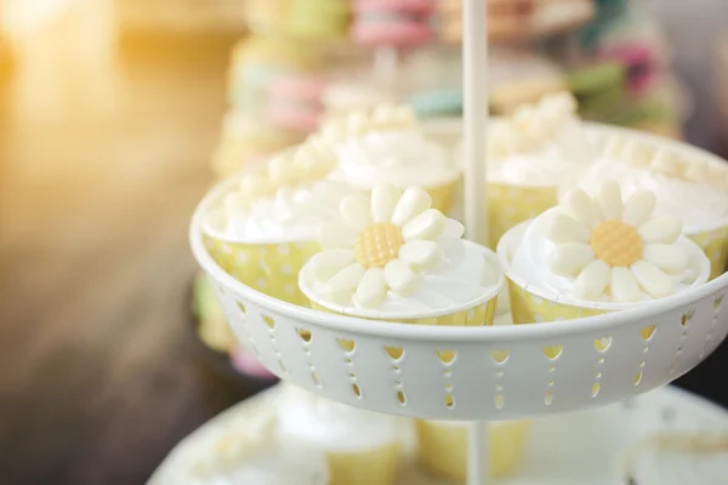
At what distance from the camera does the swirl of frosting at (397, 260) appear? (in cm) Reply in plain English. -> Seen from the camera, the swirl of frosting at (397, 260) lies at a depth of 42.0 cm.
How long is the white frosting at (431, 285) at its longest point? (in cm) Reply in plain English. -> The estimate for the length of the white frosting at (431, 285) is 6.2 cm.
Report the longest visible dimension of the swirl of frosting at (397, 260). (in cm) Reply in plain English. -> The longest side of the swirl of frosting at (397, 260) is approximately 6.0 cm.
